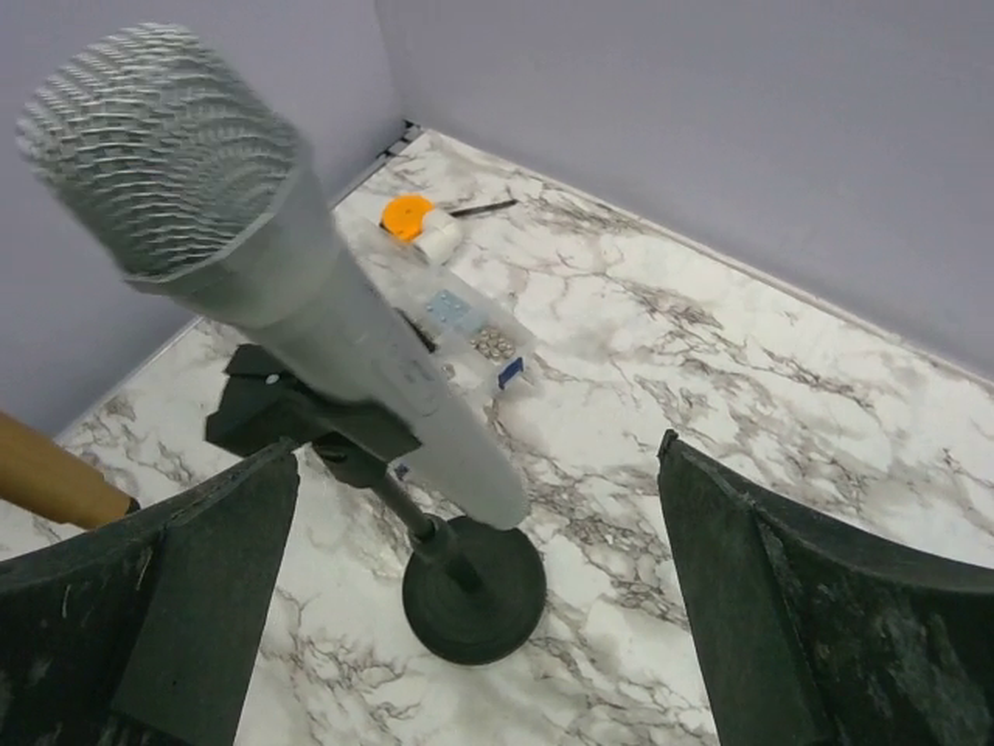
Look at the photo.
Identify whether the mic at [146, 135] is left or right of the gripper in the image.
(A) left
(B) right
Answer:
A
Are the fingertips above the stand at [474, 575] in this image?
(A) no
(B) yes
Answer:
B
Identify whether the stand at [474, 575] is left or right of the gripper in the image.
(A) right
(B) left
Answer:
B
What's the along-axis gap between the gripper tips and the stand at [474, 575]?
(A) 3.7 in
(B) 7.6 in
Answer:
A
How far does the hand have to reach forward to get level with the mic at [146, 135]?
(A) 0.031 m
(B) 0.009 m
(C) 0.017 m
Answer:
A
